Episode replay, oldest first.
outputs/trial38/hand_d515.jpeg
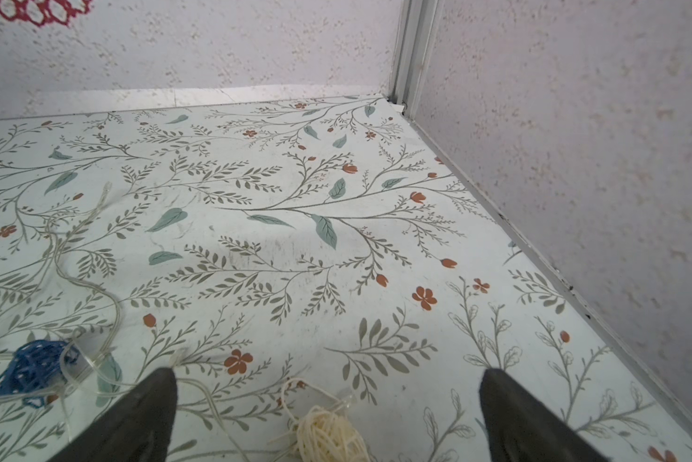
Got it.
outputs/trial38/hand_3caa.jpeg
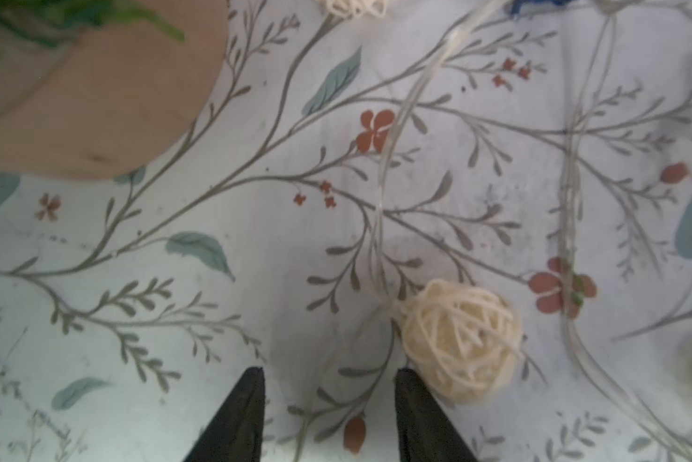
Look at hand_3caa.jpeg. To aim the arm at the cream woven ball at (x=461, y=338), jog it 33 mm to the right and 24 mm up.
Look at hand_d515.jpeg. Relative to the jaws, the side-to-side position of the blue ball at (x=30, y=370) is 149 mm to the left.
